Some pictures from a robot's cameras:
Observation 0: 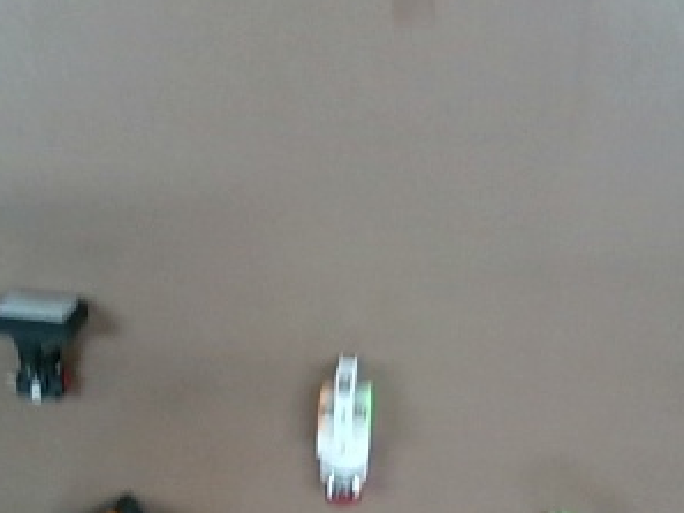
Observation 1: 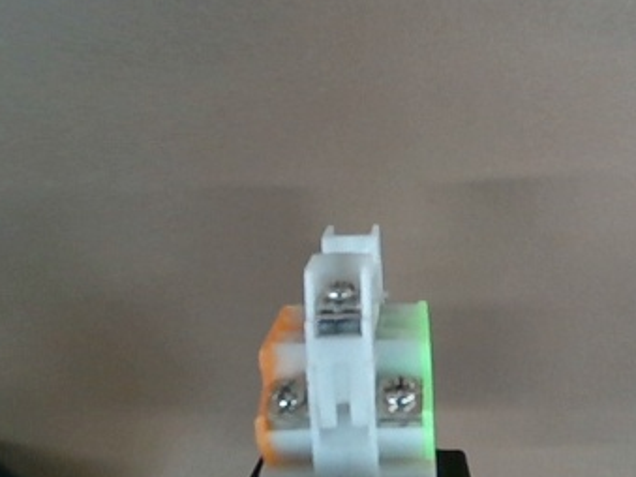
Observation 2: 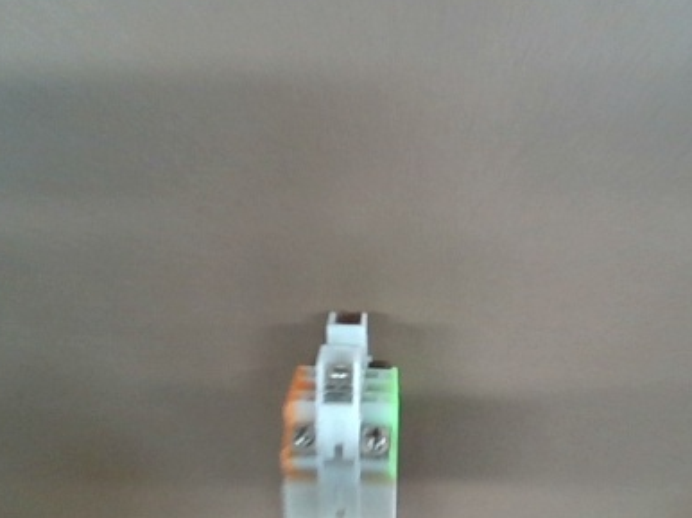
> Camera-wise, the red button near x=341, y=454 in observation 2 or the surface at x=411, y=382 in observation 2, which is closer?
red button near x=341, y=454 in observation 2
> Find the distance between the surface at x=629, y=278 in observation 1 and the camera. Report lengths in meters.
0.180
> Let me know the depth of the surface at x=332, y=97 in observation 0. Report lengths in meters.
0.503
